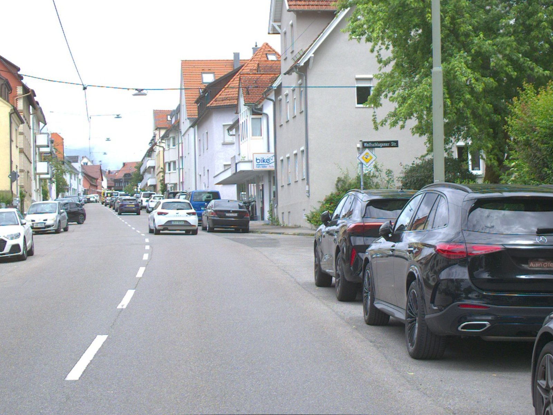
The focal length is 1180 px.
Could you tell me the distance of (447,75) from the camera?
100 ft

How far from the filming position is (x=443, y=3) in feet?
107

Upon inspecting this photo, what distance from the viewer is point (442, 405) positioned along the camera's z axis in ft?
27.7

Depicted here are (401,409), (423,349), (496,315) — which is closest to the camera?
(401,409)

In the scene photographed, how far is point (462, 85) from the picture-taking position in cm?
3299

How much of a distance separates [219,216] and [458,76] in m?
21.5

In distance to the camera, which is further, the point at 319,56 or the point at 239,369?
the point at 319,56

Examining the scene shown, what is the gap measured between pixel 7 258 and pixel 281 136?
3599cm

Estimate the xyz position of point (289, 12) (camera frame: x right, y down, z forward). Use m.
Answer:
(0.65, -9.36, 57.18)

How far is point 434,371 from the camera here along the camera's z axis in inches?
398

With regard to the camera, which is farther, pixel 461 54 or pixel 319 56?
pixel 319 56

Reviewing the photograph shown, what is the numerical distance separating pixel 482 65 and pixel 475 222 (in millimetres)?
24063

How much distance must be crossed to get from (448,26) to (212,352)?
2106 cm

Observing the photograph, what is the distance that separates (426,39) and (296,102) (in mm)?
21713

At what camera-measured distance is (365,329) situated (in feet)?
43.8

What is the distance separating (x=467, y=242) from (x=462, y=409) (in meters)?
2.23

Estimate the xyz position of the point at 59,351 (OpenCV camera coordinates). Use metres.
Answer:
(-2.05, 1.36, 11.22)

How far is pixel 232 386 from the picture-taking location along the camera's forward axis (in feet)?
29.7

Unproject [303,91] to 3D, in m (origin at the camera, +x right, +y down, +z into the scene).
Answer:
(1.27, -5.33, 54.67)

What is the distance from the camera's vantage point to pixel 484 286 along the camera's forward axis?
10.1 metres

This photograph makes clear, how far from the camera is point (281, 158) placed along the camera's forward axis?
213 ft

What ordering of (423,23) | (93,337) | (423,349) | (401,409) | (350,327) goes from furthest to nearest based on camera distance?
(423,23) > (350,327) > (93,337) > (423,349) > (401,409)
